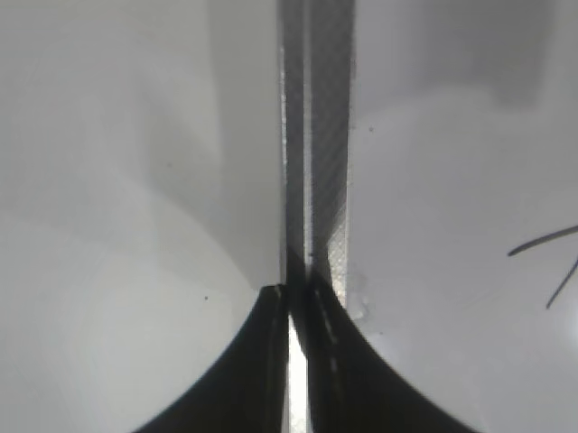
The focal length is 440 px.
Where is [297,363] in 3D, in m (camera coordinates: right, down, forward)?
(0.002, 0.045, 0.123)

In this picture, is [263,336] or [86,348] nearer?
[263,336]

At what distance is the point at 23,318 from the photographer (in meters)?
0.157

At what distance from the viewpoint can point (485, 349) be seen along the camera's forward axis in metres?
0.155

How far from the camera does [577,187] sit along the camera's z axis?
138 millimetres

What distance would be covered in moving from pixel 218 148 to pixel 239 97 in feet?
0.057

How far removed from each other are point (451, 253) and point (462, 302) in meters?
0.019

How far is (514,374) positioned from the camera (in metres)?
0.161

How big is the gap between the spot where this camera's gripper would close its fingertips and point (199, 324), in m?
0.053

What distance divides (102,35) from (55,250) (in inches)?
2.82

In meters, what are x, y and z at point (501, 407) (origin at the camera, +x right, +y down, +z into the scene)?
(0.079, 0.076, 0.166)

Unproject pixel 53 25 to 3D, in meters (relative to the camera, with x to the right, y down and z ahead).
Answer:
(-0.067, -0.050, 0.127)

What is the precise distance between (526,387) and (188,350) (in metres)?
0.124

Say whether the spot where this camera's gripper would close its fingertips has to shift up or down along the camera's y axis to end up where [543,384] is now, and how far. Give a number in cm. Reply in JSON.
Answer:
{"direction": "down", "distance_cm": 3.1}

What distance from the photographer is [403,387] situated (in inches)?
2.92

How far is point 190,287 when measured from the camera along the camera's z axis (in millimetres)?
155

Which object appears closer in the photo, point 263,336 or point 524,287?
point 263,336

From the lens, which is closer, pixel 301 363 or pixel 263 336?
pixel 263 336

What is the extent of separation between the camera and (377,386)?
73 mm

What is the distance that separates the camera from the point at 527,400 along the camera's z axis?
0.165 metres

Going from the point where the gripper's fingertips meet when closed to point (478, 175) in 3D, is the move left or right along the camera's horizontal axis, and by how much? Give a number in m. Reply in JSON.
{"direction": "right", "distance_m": 0.055}

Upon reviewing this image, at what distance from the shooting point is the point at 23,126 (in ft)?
0.447

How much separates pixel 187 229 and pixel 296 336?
54 millimetres

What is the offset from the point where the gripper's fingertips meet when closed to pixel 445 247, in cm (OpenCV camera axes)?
(4.7, -2.1, 2.2)

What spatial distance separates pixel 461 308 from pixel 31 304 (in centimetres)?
14.7
